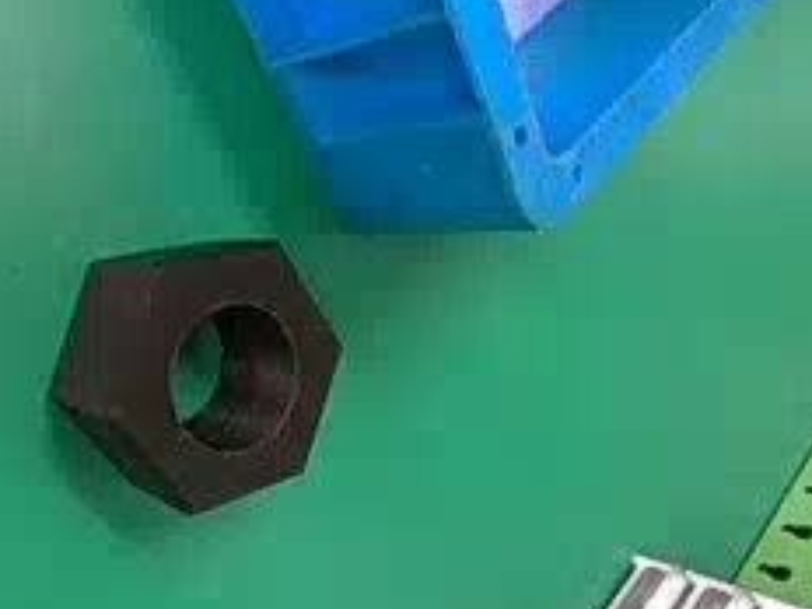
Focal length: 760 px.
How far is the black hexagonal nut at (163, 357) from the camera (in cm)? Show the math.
Real span ≈ 9.4 cm
Edge pixels: (72, 330), (324, 406)
Span in the image = √((324 - 72)² + (406 - 330)²) = 263 px
Depth = focal length · real span / span in the image = 760 · 9.4 / 263 = 27.2 cm
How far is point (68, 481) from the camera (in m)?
0.279
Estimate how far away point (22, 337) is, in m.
0.261
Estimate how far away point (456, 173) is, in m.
0.261
